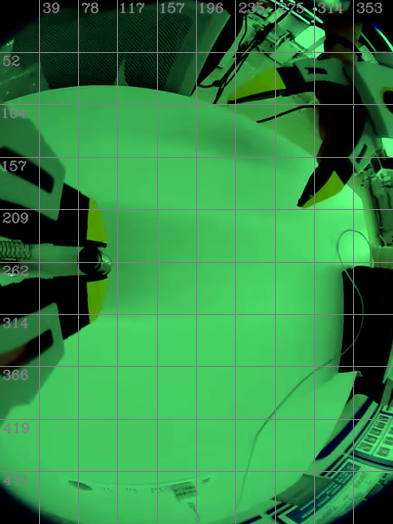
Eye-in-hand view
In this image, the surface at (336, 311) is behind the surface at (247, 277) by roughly 72 millimetres.
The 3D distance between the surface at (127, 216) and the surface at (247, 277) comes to 131 millimetres.
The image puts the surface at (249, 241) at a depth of 195 millimetres.
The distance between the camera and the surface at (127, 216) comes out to 151 millimetres.
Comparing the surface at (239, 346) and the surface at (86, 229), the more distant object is the surface at (239, 346).
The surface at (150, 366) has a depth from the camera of 147 millimetres.
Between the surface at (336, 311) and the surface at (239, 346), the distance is 223 millimetres.
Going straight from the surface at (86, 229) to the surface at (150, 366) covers 131 millimetres.
